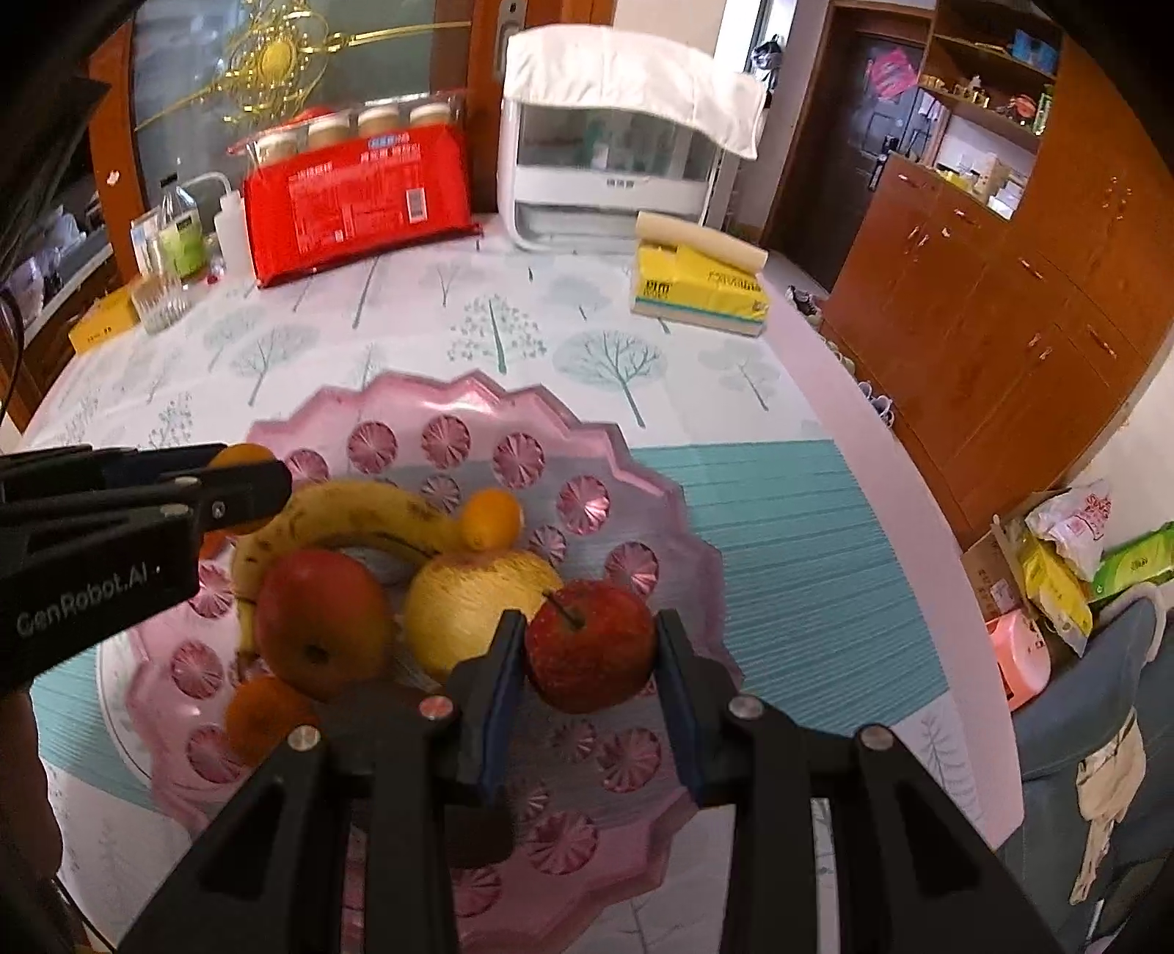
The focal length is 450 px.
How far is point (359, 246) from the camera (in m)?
0.421
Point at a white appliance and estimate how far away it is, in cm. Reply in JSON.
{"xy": [617, 124], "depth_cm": 36.2}
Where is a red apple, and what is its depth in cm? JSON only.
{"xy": [323, 624], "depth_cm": 15.4}
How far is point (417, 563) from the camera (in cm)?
21.0
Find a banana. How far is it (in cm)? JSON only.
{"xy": [332, 514], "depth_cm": 19.3}
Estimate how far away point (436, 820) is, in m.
0.055
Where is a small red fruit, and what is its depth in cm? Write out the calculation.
Position in the image: (593, 634)
Edges: (527, 656), (655, 634)
Span in the image = √((655 - 527)² + (656 - 634)²) = 130 px
Physical span ≈ 3.2 cm
Distance from the camera = focal length × physical span / span in the image = 450 × 3.2 / 130 = 11.1 cm
